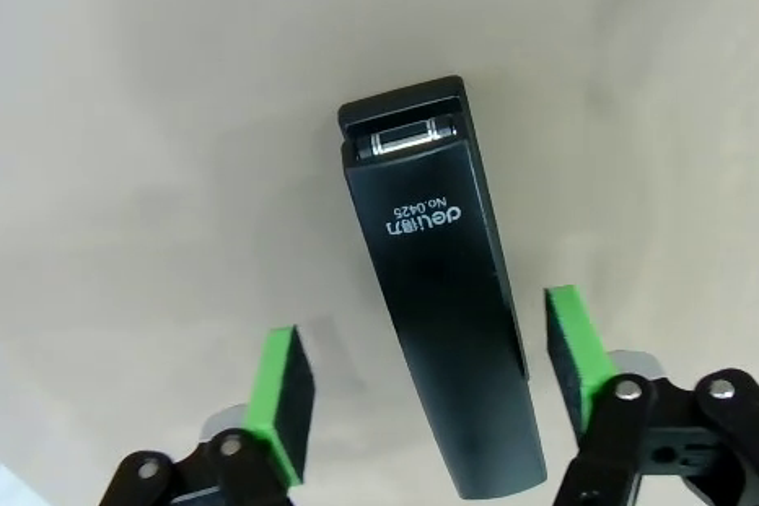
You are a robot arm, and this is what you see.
- Hey, how wide's the stapler near (440, 303)?
- Roughly 0.029 m
- Need depth of the stapler near (440, 303) from the camera.
- Roughly 0.138 m
